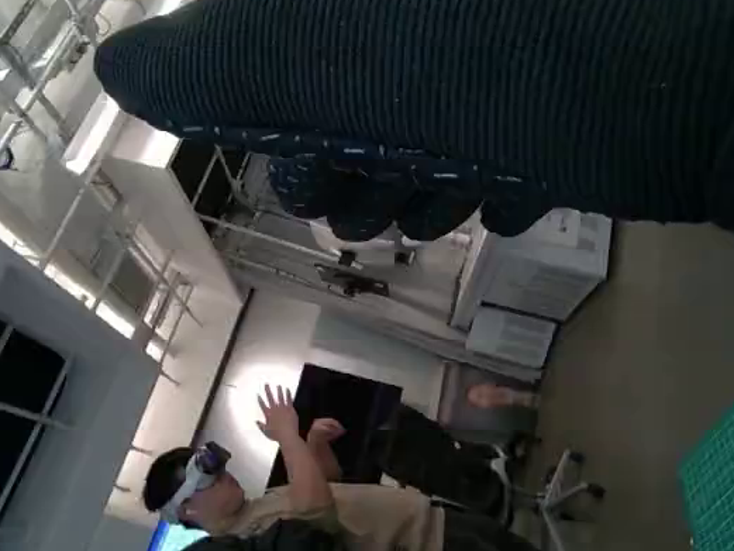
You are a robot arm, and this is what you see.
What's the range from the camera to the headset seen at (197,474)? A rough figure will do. 1.24 metres from the camera.
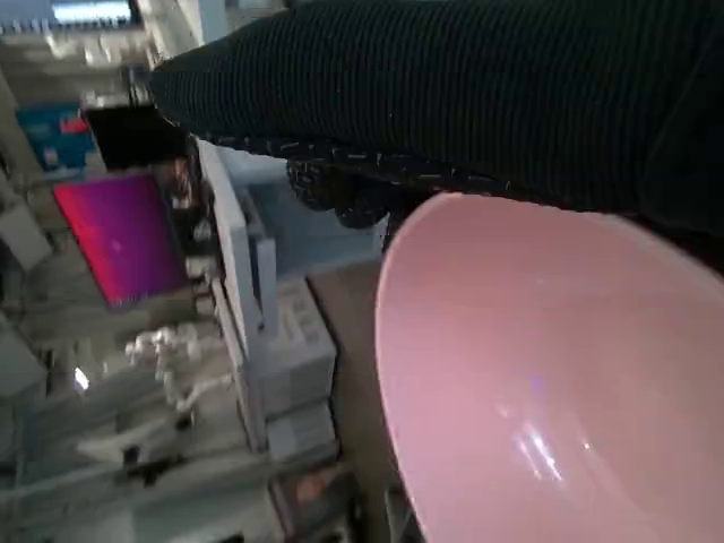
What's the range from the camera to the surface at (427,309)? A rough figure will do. 0.17 metres from the camera.
